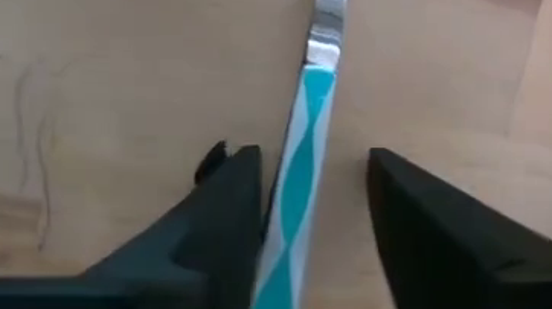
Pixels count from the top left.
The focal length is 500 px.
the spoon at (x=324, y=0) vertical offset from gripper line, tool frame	up 4 cm
